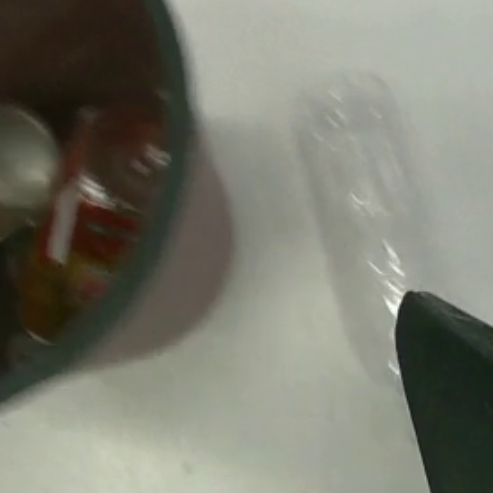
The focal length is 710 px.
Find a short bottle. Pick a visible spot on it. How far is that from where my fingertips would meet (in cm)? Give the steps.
Where the fingertips would meet: pixel (191, 302), depth ≈ 14.9 cm
Short bottle: pixel (364, 189), depth ≈ 44.3 cm
Forward = object depth - fingertip depth = 44.3 - 14.9 = 29.4 cm
Right of the fingertips ≈ 10.2 cm
Down from the fingertips ≈ -3.3 cm
Total distance = sqrt(forward^2 + right^2 + down^2) = sqrt(29.4^2 + 10.2^2 + (-3.3)^2) = 31.3 cm
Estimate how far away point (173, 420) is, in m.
0.439
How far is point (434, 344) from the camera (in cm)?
12.6
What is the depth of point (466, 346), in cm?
11.0
